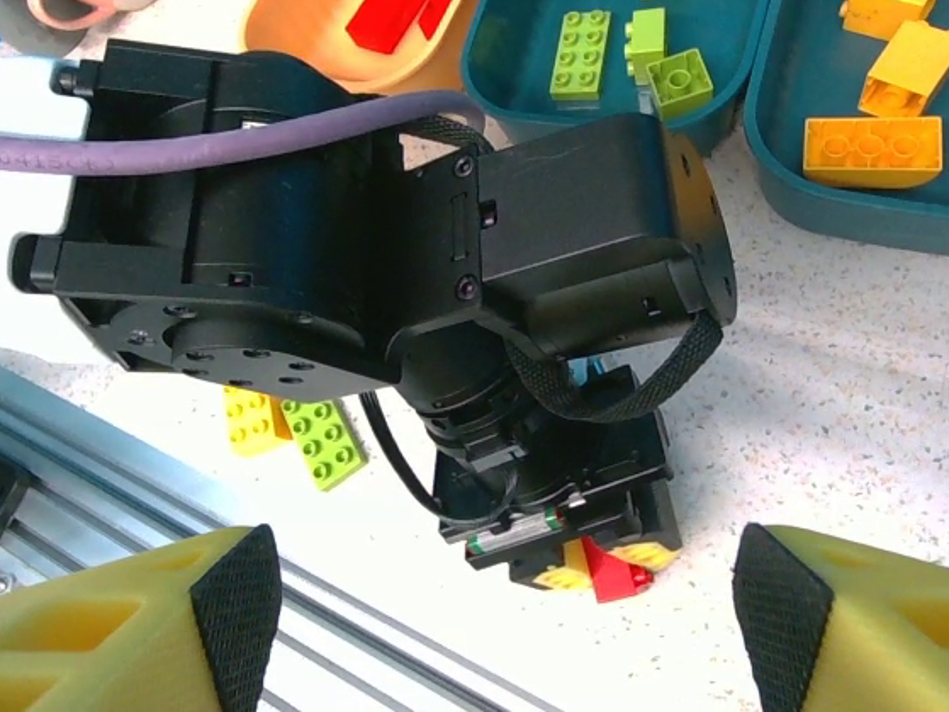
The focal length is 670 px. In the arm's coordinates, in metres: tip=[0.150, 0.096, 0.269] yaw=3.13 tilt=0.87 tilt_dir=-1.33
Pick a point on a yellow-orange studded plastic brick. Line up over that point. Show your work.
Yellow-orange studded plastic brick: at (907, 75)
Spot straight below the gripper: (654, 568)
Gap right in the image ≈ 0.151 m
Gap up in the image ≈ 0.235 m
Image right, in the arm's axes = (cos(yaw), sin(yaw)) = (cos(3.13), sin(3.13)) = (-1.000, 0.012)
Image up, in the arm's axes = (-sin(yaw), cos(yaw)) = (-0.012, -1.000)
Move = gap right × image right + gap up × image up = 0.151 × (-1.000, 0.012) + 0.235 × (-0.012, -1.000) = (-0.154, -0.233) m
Target = tip + move = (0.150, 0.096) + (-0.154, -0.233) = (-0.004, -0.137) m
Length of the move = √((-0.154)² + (-0.233)²) = 0.279 m
Already lined up (within 0.02 m)? 0.279 ≥ 0.02, so no
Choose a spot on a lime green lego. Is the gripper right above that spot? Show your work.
Lime green lego: at (586, 31)
Spot straight below the gripper: (654, 568)
Gap right in the image ≈ -0.014 m
Gap up in the image ≈ 0.330 m
Image right, in the arm's axes = (cos(yaw), sin(yaw)) = (cos(3.13), sin(3.13)) = (-1.000, 0.012)
Image up, in the arm's axes = (-sin(yaw), cos(yaw)) = (-0.012, -1.000)
Move = gap right × image right + gap up × image up = -0.014 × (-1.000, 0.012) + 0.330 × (-0.012, -1.000) = (0.010, -0.330) m
Target = tip + move = (0.150, 0.096) + (0.010, -0.330) = (0.160, -0.234) m
Length of the move = √(0.010² + (-0.330)²) = 0.330 m
Lined up (within 0.02 m)? 0.330 ≥ 0.02, so no
